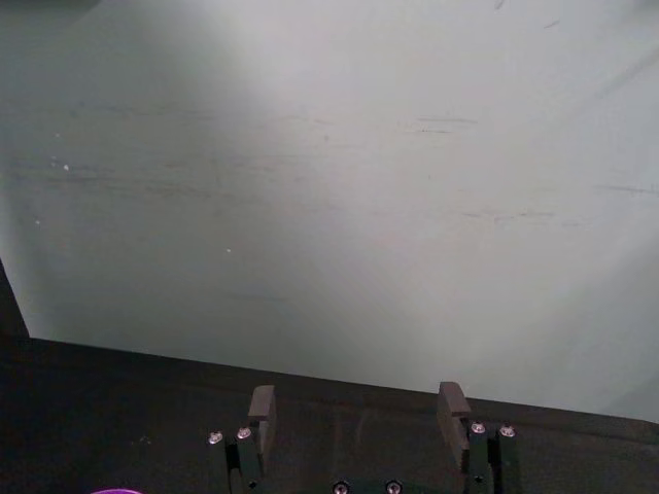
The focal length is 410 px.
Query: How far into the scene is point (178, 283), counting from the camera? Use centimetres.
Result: Maybe 78.0 centimetres.
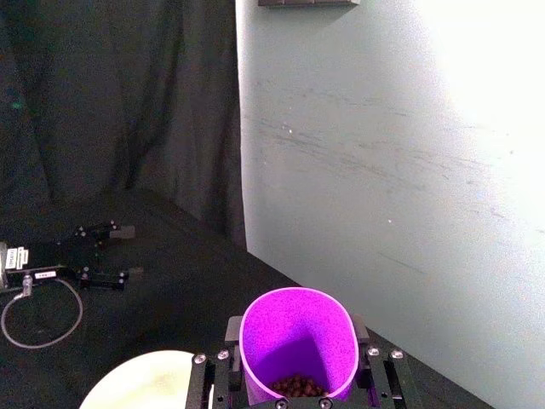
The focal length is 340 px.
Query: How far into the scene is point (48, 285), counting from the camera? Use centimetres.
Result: Maybe 54.5 centimetres.
